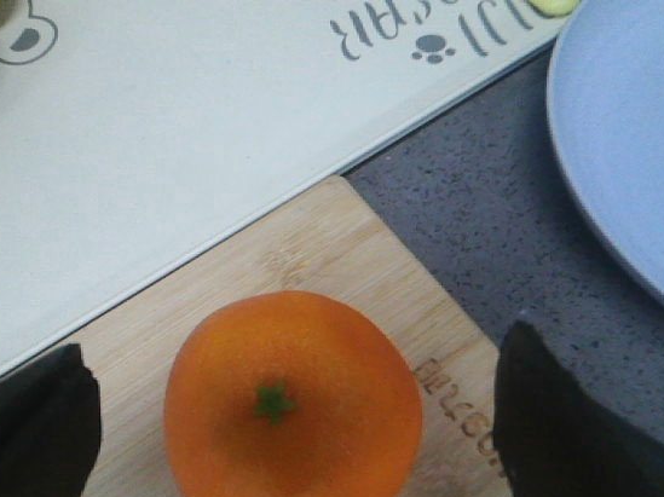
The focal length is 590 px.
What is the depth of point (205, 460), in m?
0.15
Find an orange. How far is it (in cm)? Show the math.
Position in the image: (293, 417)
Edges: (165, 423), (420, 423)
Apparent size = 420 - 165 = 255 px
Physical size ≈ 7.0 cm
Depth = focal length × physical size / apparent size = 590 × 7.0 / 255 = 16.2 cm
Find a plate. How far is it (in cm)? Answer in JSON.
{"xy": [623, 63], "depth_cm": 27.0}
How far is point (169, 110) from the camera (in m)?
0.29
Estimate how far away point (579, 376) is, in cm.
21.5
